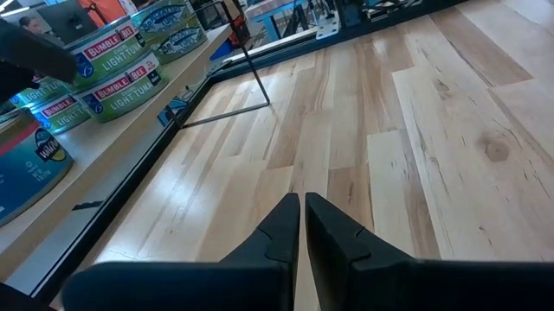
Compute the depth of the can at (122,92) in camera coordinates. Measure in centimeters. Its depth is about 23.9 cm.
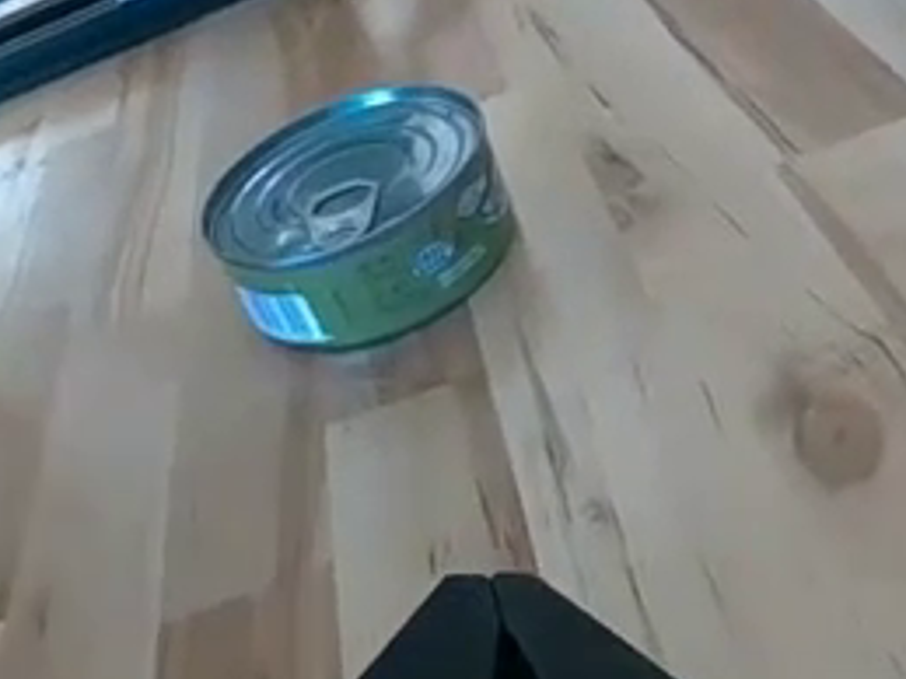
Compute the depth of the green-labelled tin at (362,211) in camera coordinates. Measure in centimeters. Its depth is about 30.3 cm.
